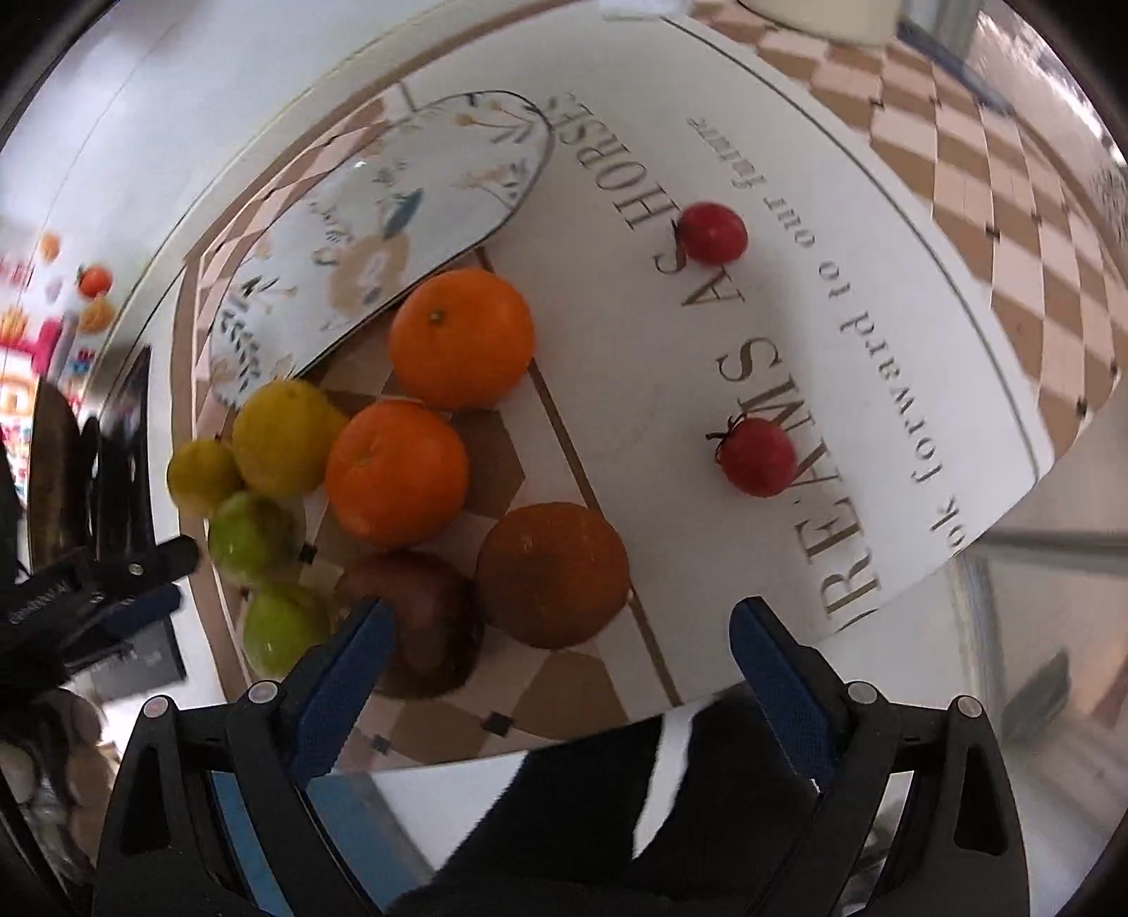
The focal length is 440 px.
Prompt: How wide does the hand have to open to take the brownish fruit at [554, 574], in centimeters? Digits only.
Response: 5.4

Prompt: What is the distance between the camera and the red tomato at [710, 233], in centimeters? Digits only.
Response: 15.7

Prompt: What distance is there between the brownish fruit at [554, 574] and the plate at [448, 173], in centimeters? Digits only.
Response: 24.2

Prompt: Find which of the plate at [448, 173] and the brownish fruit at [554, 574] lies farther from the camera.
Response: plate

